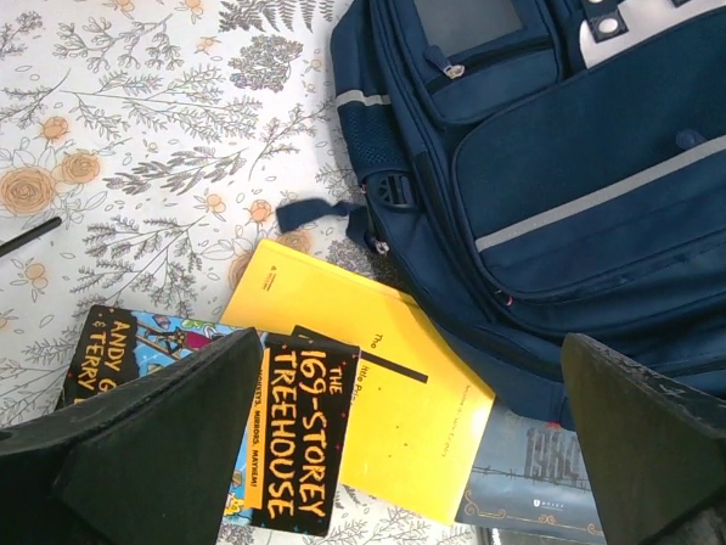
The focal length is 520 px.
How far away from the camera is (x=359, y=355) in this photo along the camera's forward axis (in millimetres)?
379

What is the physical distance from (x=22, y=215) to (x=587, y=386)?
437 mm

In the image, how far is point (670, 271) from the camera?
12.43 inches

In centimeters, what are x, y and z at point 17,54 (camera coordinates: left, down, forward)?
(27.9, -17.7, 45.3)

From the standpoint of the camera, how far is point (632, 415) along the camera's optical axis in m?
0.094

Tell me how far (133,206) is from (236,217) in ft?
0.260

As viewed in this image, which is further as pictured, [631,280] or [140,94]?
[140,94]

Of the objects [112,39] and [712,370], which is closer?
[712,370]

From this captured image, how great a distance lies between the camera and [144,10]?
18.89 inches

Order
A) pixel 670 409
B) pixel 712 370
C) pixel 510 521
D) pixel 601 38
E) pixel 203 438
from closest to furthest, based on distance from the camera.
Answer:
1. pixel 670 409
2. pixel 203 438
3. pixel 712 370
4. pixel 510 521
5. pixel 601 38

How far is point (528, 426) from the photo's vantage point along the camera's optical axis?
397 mm

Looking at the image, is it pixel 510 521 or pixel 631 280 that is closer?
pixel 631 280

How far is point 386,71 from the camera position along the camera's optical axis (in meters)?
0.444

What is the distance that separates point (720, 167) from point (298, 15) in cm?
38.9

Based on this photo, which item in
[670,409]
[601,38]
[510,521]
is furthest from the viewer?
[601,38]

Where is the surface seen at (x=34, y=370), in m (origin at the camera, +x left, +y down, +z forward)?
(0.232, 0.070, 0.393)

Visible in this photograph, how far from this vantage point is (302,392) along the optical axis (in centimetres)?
37.0

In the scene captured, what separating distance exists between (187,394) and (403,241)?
0.305 m

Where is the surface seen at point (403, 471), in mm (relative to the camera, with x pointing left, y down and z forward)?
(-29, 143, 371)

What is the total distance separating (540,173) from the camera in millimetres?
381

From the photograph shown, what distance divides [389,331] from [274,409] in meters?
0.102

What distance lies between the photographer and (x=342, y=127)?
44.5cm

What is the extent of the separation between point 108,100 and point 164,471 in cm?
43.3
